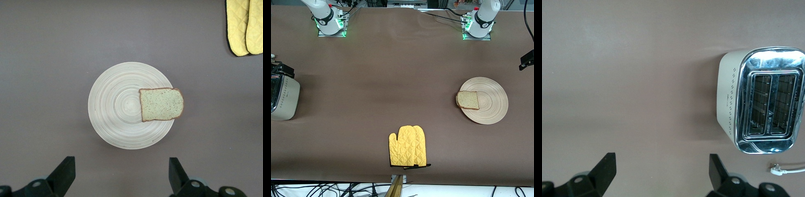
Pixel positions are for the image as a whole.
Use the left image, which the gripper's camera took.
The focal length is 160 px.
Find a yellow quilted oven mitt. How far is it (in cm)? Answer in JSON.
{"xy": [244, 26], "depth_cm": 53.9}
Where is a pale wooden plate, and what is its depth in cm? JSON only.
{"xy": [112, 108], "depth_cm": 56.0}
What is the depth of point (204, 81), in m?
0.572
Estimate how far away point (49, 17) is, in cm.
52.8
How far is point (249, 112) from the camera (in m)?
0.589
